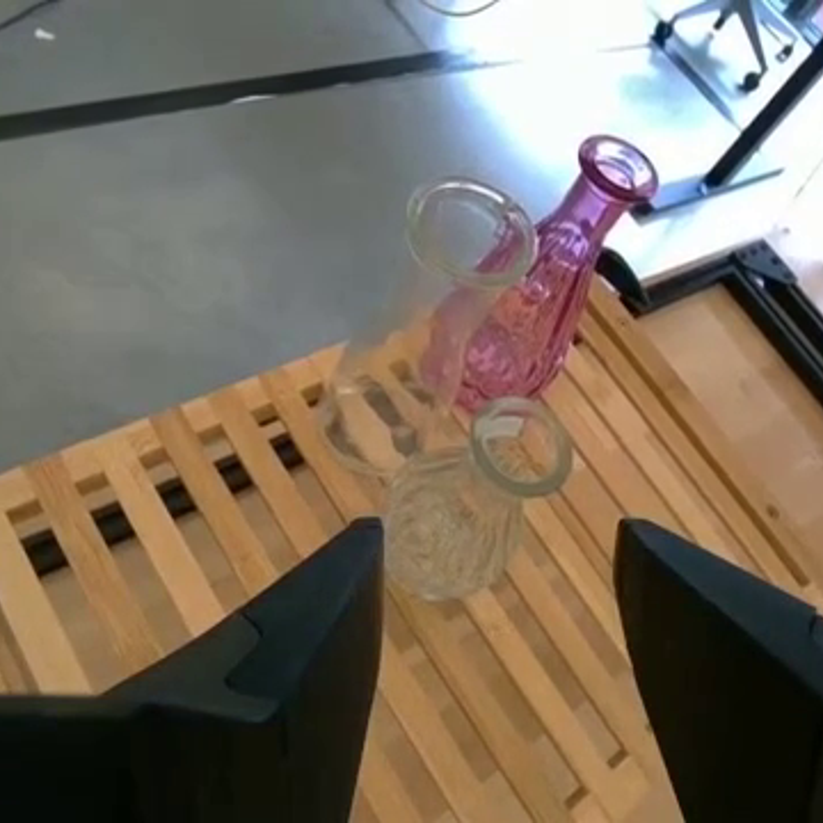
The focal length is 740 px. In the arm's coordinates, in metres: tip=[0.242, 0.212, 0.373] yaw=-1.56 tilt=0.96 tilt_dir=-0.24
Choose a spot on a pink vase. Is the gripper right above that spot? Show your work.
Pink vase: at (526, 332)
Going straight down, the gripper lands at: (274, 758)
Offset right in the picture ≈ 0.093 m
Offset up in the picture ≈ 0.187 m
Picture right, in the arm's axes = (cos(yaw), sin(yaw)) = (cos(-1.56), sin(-1.56)) = (0.011, -1.000)
Picture up, in the arm's axes = (-sin(yaw), cos(yaw)) = (1.000, 0.011)
Move = offset right * picture right + offset up * picture up = 0.093 * (0.011, -1.000) + 0.187 * (1.000, 0.011) = (0.188, -0.091) m
New position = tip + move = (0.242, 0.212) + (0.188, -0.091) = (0.430, 0.121) m
Distance to move = sqrt(0.188^2 + (-0.091)^2) = 0.209 m
Lined up (within 0.02 m)? 0.209 >= 0.02, so no
